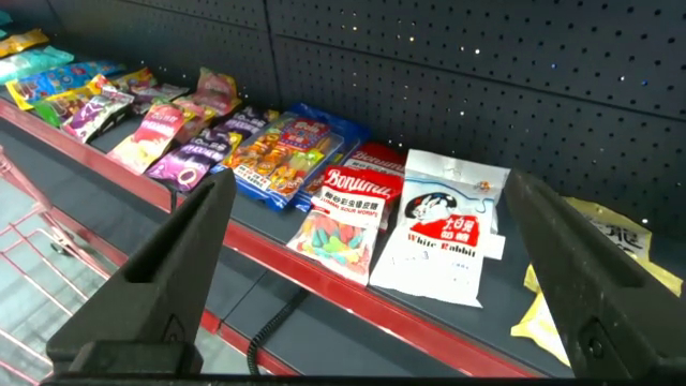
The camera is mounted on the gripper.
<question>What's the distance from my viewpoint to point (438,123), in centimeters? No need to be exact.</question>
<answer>59 centimeters.</answer>
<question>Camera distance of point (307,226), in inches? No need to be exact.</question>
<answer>20 inches.</answer>
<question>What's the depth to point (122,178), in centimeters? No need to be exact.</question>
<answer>66 centimeters.</answer>
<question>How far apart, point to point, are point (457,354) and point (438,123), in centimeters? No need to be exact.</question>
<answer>36 centimeters.</answer>
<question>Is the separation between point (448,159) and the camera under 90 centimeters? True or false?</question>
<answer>True.</answer>
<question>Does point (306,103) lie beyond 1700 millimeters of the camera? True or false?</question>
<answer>False.</answer>
